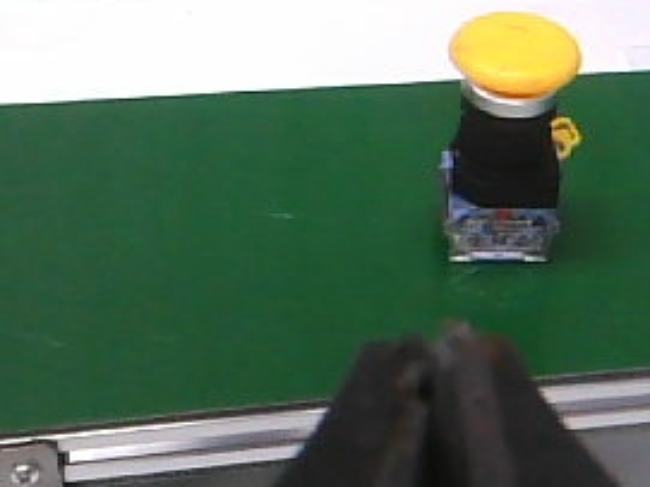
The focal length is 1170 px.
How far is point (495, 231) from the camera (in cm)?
36.0
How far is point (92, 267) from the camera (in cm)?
35.8
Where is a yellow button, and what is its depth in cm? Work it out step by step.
Position in the image: (509, 53)
Edges: (452, 55), (579, 55)
Apparent span = 579 - 452 = 127 px
True span ≈ 3.7 cm
Depth = focal length · true span / apparent span = 1170 · 3.7 / 127 = 34.1 cm
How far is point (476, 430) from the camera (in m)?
0.095
